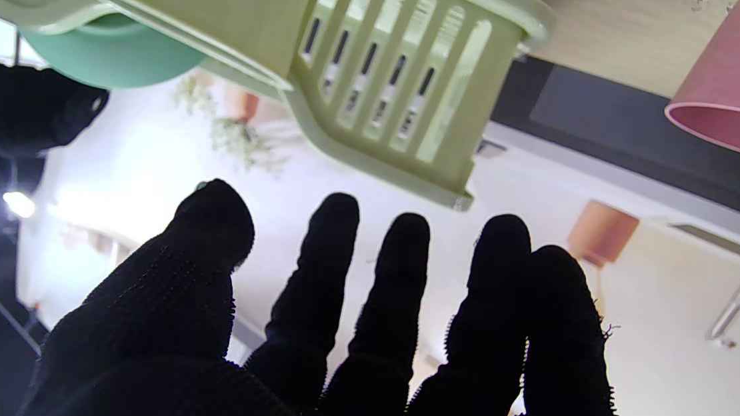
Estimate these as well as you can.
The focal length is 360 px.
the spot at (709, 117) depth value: 21.7cm
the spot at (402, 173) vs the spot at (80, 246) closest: The spot at (402, 173)
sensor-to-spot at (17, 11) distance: 23.5cm
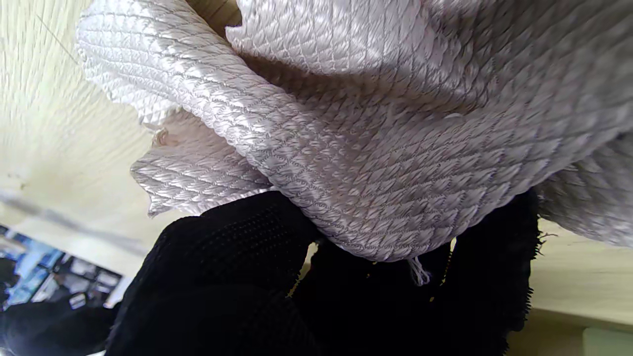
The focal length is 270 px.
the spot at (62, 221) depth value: 39.8cm
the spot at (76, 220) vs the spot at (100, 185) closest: The spot at (100, 185)
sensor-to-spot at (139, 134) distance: 14.3cm
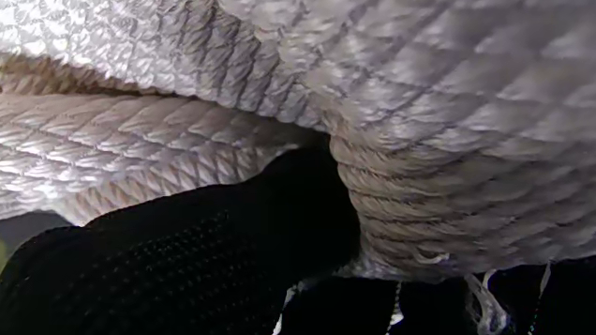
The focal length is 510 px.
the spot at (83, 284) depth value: 6.2cm
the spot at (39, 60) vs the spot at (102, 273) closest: The spot at (102, 273)
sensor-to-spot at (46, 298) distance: 6.1cm
